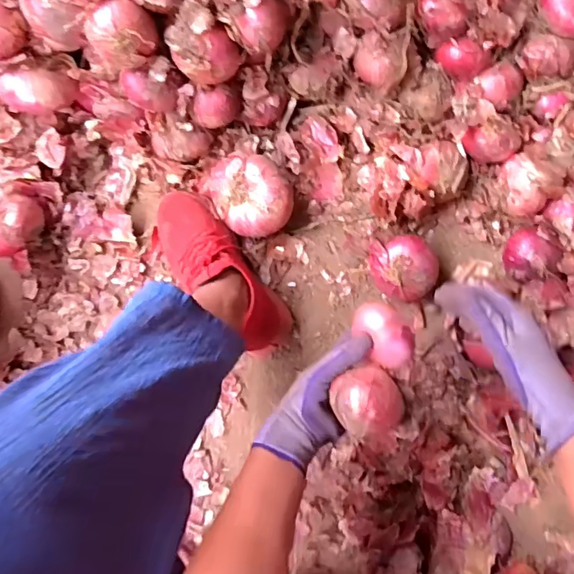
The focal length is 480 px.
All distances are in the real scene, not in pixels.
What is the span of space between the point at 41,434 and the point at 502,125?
0.562 m

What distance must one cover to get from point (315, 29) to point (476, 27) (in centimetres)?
20.2

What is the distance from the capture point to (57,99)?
0.663 meters

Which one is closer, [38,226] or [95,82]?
[95,82]

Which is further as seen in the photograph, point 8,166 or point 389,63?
point 8,166

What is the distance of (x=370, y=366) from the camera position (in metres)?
0.449

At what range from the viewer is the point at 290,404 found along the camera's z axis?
47.8cm

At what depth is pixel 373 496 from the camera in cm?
62.0

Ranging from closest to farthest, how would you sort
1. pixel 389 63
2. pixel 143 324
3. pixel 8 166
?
pixel 143 324 < pixel 389 63 < pixel 8 166

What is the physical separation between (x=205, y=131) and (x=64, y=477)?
1.484 feet

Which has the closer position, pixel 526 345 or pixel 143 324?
pixel 526 345

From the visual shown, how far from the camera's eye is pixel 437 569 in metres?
0.605

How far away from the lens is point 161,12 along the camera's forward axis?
544 millimetres

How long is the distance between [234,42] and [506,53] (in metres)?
0.344

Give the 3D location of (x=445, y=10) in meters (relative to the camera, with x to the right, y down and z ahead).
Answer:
(0.188, -0.329, 0.511)

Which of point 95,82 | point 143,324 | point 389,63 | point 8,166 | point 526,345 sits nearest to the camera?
point 526,345

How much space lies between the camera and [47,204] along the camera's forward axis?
0.743 meters

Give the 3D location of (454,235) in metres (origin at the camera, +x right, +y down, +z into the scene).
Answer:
(0.237, -0.073, 0.642)

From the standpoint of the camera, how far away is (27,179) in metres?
0.709

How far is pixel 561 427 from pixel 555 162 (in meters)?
0.360

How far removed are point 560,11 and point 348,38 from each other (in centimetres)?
26.2

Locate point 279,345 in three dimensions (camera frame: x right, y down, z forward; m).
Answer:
(-0.002, 0.074, 0.678)

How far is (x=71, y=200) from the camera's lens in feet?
2.415
